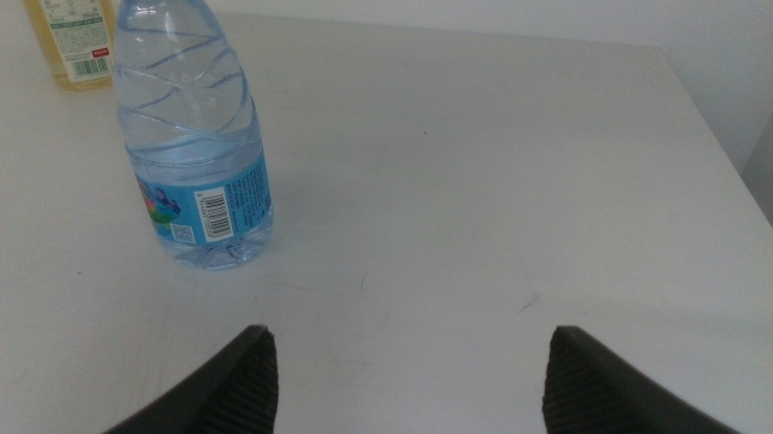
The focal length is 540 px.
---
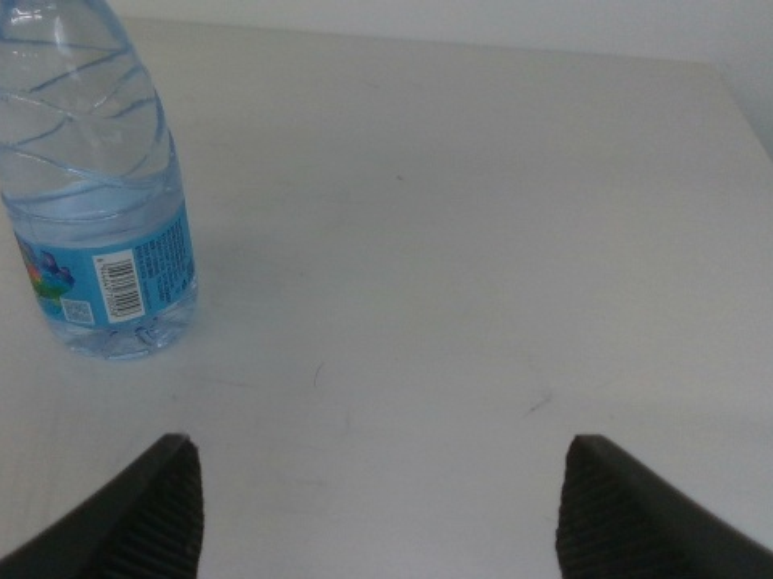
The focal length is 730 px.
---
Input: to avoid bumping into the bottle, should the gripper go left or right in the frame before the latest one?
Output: right
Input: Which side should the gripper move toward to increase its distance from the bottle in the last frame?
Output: right
